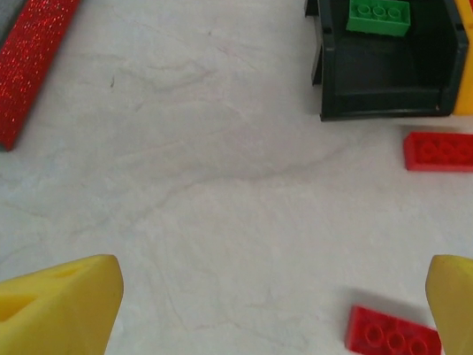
Input: To extend this photo's scene beyond the gripper, continuing away from the red lego at (x=431, y=151), should I add canvas on the right or left edge?
Output: left
Input: Which direction in the picture, left or right, would the red lego at (x=431, y=151) travel if it were pushed directly toward the gripper?
Output: left
